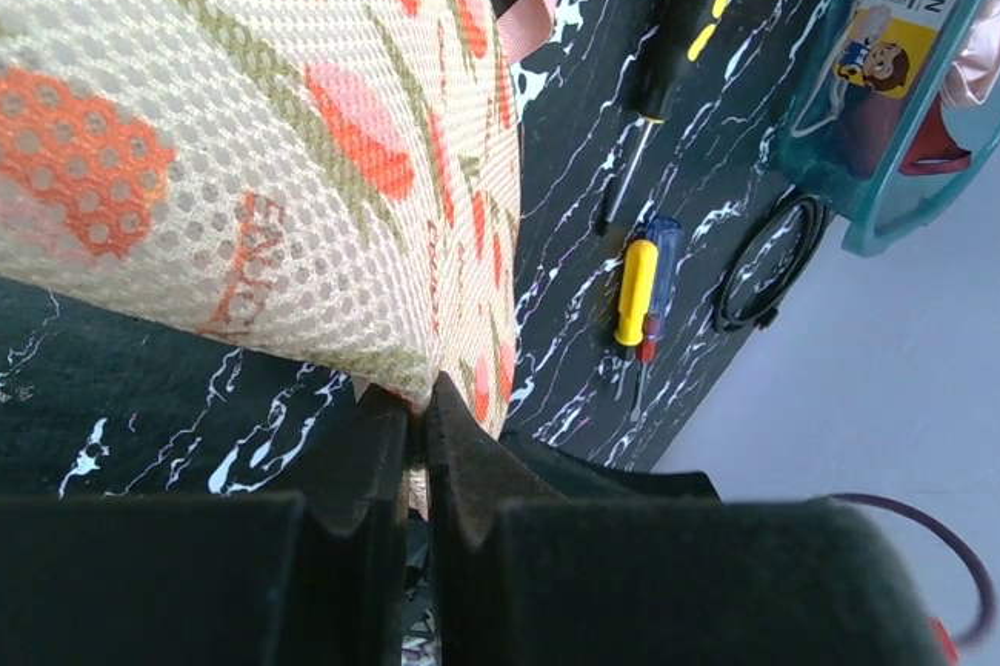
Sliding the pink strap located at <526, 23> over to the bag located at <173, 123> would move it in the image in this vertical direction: down.
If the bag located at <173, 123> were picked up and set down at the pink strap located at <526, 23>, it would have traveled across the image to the right.
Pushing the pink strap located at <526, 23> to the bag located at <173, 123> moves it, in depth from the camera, closer
